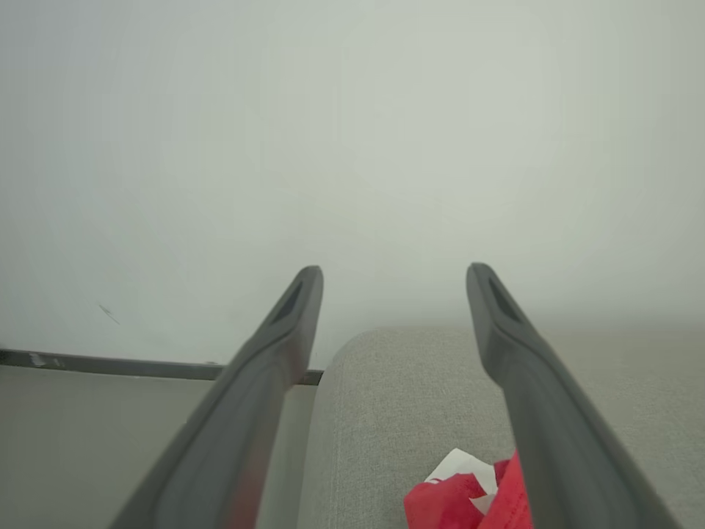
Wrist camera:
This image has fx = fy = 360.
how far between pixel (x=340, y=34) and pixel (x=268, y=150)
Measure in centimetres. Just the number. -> 19.6
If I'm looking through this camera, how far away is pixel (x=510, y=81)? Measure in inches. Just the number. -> 20.9
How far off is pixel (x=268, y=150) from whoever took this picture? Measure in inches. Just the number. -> 23.8
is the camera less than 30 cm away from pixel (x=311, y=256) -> No.
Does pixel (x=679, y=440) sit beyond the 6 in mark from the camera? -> Yes.
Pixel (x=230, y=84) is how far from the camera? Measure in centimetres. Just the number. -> 56.1
